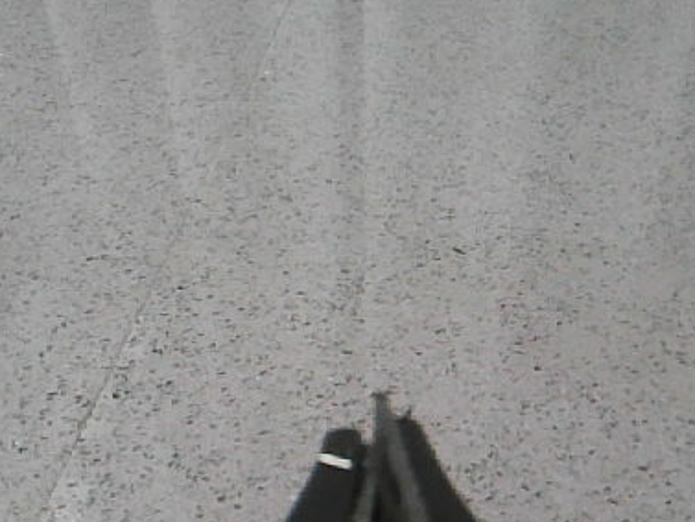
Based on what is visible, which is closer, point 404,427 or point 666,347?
point 404,427

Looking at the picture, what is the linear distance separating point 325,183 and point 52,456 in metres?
0.184

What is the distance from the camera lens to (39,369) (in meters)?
0.334

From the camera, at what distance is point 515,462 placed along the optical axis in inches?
11.70

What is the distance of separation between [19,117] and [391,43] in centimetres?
22.0

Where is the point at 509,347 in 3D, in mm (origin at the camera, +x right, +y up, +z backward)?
(61, -32, -339)

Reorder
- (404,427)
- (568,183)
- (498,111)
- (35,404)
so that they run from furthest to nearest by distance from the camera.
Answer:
1. (498,111)
2. (568,183)
3. (35,404)
4. (404,427)

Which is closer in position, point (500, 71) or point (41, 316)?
point (41, 316)

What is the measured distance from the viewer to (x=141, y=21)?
58.2cm

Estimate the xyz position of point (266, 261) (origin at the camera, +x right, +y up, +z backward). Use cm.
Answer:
(-3.4, 0.0, -38.2)

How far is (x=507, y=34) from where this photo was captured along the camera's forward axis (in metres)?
0.562

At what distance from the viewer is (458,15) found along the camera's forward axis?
1.924ft

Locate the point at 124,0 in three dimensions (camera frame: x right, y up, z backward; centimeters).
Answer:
(-14.8, 17.3, -60.6)

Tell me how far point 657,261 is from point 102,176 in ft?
0.843

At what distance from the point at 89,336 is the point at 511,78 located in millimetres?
286

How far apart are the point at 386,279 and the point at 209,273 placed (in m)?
0.073

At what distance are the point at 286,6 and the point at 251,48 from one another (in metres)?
0.068

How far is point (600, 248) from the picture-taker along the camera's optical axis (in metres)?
0.388

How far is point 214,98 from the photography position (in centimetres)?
49.7

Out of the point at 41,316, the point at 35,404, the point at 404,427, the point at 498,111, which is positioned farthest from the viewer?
the point at 498,111

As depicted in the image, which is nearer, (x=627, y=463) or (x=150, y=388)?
(x=627, y=463)

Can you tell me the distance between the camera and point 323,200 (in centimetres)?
41.8

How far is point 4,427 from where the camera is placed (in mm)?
312
